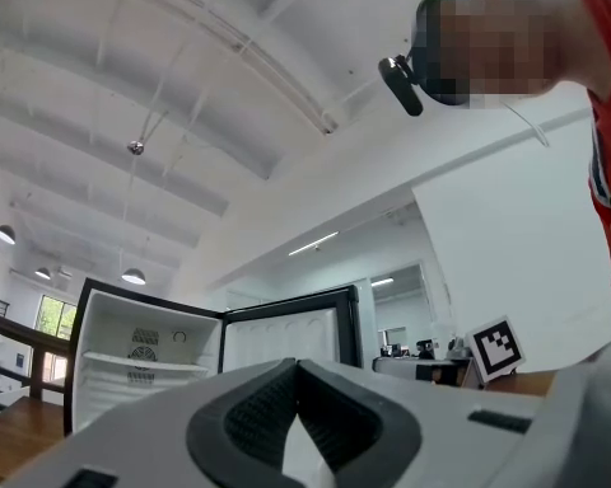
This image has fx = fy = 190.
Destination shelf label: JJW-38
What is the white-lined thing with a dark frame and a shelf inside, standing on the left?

An open fridge

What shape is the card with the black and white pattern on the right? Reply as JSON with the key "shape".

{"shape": "square"}

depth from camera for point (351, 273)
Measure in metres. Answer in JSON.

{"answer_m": 3.72}

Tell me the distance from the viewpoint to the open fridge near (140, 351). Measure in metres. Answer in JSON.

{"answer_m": 0.46}

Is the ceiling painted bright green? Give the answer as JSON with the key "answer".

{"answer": "no"}

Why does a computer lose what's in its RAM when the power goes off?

Ordinary RAM needs constant electricity to hold its data, so the contents vanish when the power is cut.

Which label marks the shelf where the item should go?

The item should go to the shelf labelled JJW-38.

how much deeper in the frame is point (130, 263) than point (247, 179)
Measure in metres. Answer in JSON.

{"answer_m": 1.41}

